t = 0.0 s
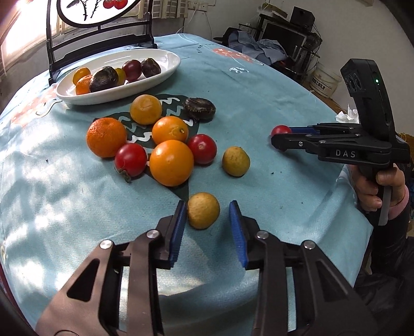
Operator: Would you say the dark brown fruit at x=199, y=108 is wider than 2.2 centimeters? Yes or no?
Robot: Yes.
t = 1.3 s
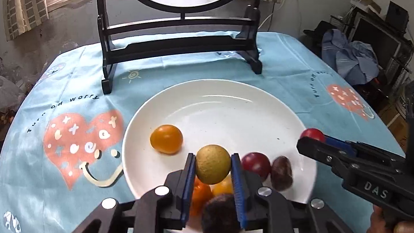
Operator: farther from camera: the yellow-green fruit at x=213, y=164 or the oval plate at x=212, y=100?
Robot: oval plate
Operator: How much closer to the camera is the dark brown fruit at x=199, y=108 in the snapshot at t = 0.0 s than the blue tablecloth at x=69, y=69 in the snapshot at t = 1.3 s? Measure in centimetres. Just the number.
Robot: 16.1
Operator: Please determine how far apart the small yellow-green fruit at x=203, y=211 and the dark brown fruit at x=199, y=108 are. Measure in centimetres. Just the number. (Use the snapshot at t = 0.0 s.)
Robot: 12.8
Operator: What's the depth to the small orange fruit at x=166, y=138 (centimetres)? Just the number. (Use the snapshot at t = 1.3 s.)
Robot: 20.9
